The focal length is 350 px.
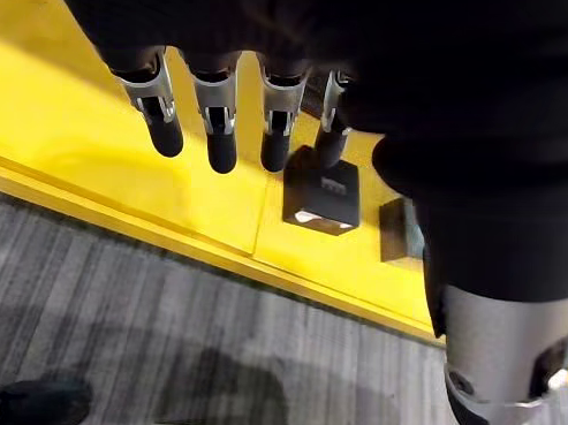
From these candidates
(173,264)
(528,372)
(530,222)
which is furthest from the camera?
(173,264)

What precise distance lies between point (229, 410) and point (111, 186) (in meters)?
0.40

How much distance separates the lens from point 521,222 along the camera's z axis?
0.210ft

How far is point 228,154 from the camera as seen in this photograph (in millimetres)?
186

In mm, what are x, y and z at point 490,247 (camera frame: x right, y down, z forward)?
(48, 8, 80)

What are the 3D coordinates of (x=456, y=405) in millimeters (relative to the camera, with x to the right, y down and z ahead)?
(80, 90, 159)

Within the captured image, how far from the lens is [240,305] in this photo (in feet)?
2.02

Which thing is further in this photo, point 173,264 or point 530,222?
point 173,264

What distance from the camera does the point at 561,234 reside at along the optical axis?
5.9cm

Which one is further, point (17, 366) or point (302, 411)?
point (302, 411)

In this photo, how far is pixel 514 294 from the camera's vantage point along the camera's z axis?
91 mm

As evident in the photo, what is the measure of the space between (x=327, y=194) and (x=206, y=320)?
0.956 ft

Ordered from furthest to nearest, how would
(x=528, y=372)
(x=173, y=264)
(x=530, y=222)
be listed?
1. (x=173, y=264)
2. (x=528, y=372)
3. (x=530, y=222)

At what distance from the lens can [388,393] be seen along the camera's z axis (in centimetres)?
72.2

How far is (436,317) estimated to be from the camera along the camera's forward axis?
133mm

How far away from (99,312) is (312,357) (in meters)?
0.38

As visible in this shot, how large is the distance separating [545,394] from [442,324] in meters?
0.04

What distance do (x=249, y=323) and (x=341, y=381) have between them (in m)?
0.23

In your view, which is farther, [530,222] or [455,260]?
[455,260]

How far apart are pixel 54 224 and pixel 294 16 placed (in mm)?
570

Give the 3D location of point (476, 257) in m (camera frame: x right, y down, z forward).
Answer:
(0.048, 0.011, 0.085)

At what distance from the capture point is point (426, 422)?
29.43 inches

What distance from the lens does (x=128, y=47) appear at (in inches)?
3.31
